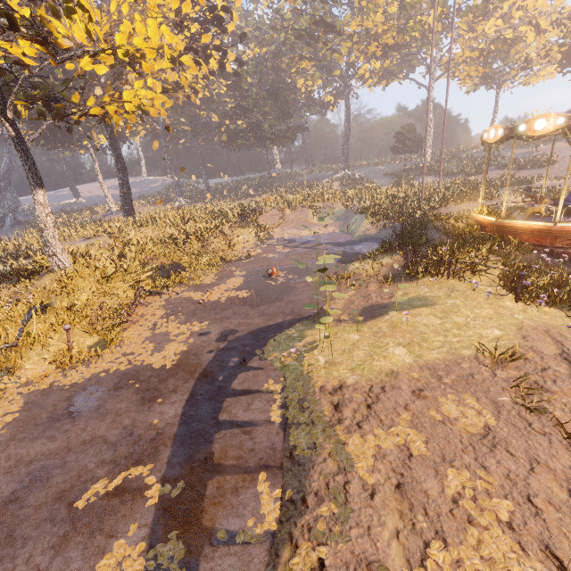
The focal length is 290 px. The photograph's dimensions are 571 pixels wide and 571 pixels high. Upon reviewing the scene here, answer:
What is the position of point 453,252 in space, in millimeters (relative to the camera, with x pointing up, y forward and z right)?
(1252, 10977, 6466)

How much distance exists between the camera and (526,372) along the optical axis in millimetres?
5457

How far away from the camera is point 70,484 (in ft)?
15.6

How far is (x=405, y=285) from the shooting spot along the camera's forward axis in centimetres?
682

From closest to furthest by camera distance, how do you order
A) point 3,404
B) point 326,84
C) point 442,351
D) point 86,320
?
point 442,351 < point 3,404 < point 86,320 < point 326,84

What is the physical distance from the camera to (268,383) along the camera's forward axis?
662 cm

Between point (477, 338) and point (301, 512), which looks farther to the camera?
point (477, 338)

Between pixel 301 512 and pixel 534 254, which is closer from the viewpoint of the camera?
pixel 301 512

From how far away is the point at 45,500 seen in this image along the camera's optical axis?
14.9 feet

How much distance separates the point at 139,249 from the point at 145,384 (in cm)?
1080

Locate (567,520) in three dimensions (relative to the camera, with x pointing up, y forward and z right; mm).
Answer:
(-2655, 3225, 3189)

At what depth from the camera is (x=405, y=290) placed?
32.1 feet

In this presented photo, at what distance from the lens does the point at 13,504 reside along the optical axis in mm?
4527

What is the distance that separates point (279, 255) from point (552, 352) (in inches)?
530

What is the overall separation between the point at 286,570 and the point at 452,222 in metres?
16.4

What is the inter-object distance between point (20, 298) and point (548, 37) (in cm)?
6075

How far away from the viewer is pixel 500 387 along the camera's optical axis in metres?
5.16

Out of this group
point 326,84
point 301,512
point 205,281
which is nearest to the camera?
point 301,512

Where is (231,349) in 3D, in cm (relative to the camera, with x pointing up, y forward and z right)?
(-182, 815, -154)

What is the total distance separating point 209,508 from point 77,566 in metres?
1.68

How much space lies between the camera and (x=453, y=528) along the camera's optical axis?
327cm

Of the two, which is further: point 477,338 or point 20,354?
point 20,354

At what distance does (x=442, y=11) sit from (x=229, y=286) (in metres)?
42.5
